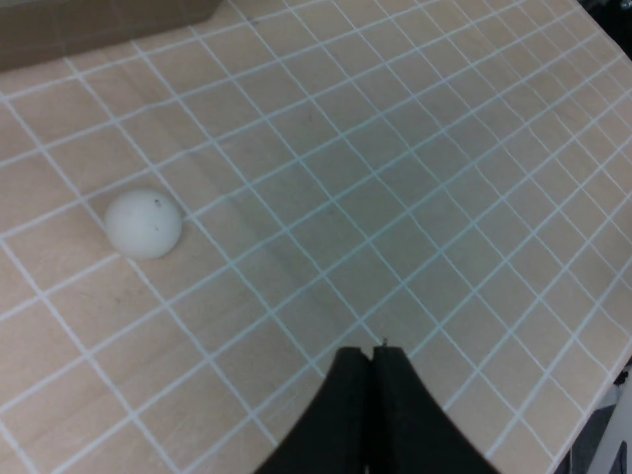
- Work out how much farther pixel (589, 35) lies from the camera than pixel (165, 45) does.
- 10.7 in.
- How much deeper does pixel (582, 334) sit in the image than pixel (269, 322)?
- 3.8 in.
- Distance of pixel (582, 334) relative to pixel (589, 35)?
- 16.5 in.
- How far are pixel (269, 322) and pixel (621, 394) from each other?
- 12.2 in.
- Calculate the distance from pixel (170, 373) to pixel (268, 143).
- 7.0 in.
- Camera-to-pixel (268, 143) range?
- 16.5 in.
